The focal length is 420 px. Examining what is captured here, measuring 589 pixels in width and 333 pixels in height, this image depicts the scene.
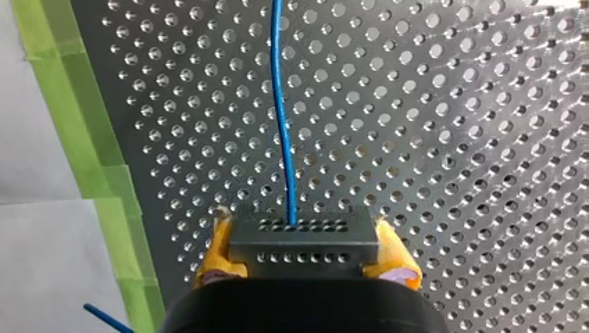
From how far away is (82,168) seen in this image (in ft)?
1.170

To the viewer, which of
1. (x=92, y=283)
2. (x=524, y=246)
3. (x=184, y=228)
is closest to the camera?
(x=524, y=246)

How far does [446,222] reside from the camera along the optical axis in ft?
1.061

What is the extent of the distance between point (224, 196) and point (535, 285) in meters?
0.257

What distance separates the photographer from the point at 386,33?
0.942ft

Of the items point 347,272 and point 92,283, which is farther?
point 92,283

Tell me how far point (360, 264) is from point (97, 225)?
0.324 meters

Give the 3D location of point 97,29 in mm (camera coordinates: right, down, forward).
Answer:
(-150, -112, 317)

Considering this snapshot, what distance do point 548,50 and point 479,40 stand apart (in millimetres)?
44

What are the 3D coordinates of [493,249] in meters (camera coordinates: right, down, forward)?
(0.153, 0.055, 0.324)

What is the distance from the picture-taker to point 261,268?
0.116m

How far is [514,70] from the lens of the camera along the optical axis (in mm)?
282

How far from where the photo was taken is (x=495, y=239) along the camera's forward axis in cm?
32.2

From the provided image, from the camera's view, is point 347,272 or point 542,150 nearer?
point 347,272

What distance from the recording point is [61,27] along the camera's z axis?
320mm

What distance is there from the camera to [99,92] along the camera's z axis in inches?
13.09

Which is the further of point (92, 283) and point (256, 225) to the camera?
point (92, 283)

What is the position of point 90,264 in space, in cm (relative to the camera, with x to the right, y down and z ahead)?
(-19.1, 8.0, 39.1)

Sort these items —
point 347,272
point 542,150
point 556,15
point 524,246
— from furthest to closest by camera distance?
point 524,246
point 542,150
point 556,15
point 347,272

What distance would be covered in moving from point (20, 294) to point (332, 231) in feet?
1.435

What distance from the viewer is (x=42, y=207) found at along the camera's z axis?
37.7 centimetres

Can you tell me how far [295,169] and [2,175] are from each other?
265mm

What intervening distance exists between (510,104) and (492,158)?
4.0cm
